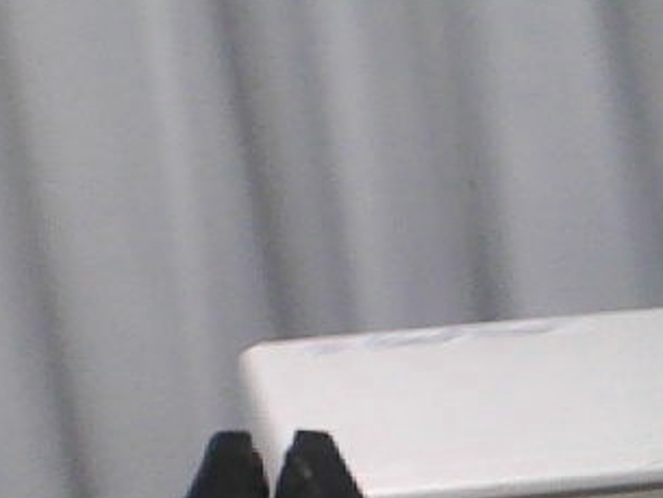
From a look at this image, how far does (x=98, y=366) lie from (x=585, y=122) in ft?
1.117

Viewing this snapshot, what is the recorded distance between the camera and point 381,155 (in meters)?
0.664

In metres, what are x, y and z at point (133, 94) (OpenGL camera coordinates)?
(-0.123, 0.096, -0.656)

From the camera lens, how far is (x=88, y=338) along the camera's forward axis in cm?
67.7

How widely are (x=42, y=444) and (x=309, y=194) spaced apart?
0.237 m

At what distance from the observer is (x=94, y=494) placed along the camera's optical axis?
0.700 meters

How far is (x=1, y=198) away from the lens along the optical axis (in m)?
0.666

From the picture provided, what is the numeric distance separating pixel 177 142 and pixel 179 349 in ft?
0.443

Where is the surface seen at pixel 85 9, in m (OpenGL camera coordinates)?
(-0.150, 0.146, -0.643)

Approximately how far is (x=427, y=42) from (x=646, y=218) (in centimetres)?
17.4

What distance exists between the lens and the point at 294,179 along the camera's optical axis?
2.244 feet

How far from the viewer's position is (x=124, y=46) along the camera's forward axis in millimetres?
650

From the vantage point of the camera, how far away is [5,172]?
0.667 m

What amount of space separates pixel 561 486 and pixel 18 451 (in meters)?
0.423

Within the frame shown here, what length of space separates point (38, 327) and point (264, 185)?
0.565ft

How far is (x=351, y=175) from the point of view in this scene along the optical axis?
0.666 meters

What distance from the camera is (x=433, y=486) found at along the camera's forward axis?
370 millimetres

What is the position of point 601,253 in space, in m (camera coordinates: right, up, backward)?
(0.165, -0.002, -0.671)
